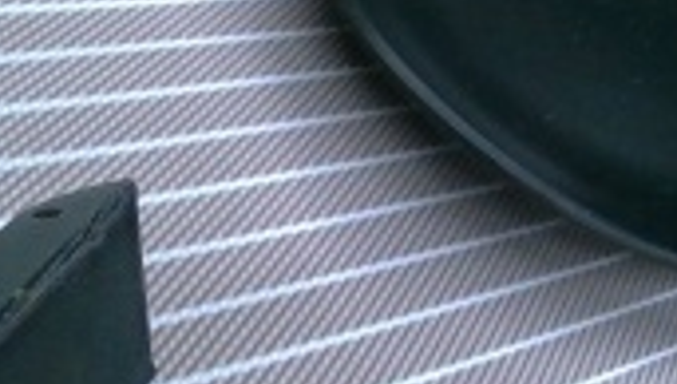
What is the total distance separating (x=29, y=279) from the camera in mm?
76

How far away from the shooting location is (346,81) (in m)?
0.21

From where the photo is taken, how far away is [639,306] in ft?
0.66

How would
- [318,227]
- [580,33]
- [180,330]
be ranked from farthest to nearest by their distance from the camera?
[580,33] → [318,227] → [180,330]

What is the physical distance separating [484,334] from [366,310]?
0.03 m

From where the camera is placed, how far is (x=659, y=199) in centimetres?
20.7

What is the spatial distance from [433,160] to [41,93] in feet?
0.29

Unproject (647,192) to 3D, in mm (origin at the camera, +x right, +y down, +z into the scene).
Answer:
(77, 0, 208)

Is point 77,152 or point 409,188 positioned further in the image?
point 409,188

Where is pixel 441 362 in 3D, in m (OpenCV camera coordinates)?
(0.022, 0.035, 0.178)

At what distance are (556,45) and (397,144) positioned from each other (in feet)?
0.20

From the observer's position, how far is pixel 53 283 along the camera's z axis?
77mm

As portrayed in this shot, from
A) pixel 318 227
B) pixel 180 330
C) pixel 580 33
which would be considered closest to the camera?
pixel 180 330

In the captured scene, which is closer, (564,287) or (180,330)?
(180,330)

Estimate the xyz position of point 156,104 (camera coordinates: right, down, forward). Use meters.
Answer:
(-0.038, -0.019, 0.188)

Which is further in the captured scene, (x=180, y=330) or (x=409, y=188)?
(x=409, y=188)

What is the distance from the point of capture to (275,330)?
170mm

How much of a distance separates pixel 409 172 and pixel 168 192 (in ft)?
0.18

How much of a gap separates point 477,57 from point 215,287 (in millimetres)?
94

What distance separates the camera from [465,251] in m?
0.19

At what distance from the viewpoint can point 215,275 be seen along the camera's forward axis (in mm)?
172

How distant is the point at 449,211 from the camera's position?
19.8 cm
